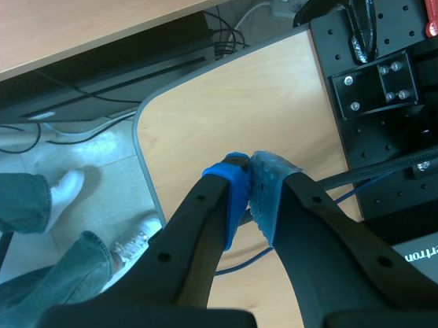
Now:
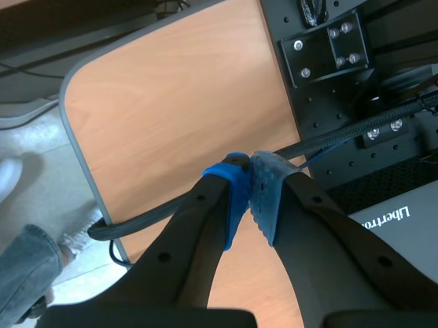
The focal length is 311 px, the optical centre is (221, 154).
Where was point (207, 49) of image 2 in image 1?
[263, 83]
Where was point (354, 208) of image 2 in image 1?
[401, 239]
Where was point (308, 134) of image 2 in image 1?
[357, 163]
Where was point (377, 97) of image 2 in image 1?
[428, 130]
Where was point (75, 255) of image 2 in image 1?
[124, 263]
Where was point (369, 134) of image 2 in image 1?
[420, 165]
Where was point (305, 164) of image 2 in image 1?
[352, 191]
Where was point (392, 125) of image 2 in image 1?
out of view
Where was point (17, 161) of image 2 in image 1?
[80, 173]
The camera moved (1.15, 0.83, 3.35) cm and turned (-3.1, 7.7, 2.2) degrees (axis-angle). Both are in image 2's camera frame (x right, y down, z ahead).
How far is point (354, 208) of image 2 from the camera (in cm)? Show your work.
In image 1: (401, 239)
Lens distortion: small
With the camera's turn undone = (401, 239) rotated by (3.1, -7.7, -2.2) degrees = (350, 211)
Parallax in x = 350 - 354 = -4 px, too small to triangulate
Estimated depth ≈ 31.4 cm
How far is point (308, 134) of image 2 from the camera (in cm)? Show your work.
In image 1: (357, 163)
Lens distortion: small
With the camera's turn undone = (357, 163) rotated by (3.1, -7.7, -2.2) degrees = (310, 142)
Parallax in y = 142 - 134 = 8 px, too small to triangulate
Estimated depth ≈ 35.8 cm
